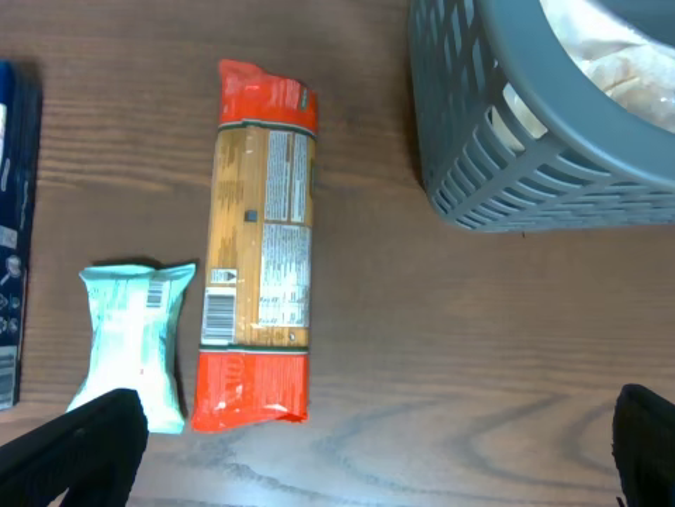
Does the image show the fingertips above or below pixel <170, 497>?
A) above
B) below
A) above
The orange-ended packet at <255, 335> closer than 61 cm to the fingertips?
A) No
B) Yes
B) Yes
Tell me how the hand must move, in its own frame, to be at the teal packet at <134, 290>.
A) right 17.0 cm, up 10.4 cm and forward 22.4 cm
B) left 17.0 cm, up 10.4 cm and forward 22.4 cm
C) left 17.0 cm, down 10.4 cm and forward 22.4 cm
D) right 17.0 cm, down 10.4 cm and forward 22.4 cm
C) left 17.0 cm, down 10.4 cm and forward 22.4 cm
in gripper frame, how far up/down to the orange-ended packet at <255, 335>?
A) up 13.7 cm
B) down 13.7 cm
B) down 13.7 cm
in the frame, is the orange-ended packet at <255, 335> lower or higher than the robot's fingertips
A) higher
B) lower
A) higher
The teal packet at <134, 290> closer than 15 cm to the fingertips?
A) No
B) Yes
A) No
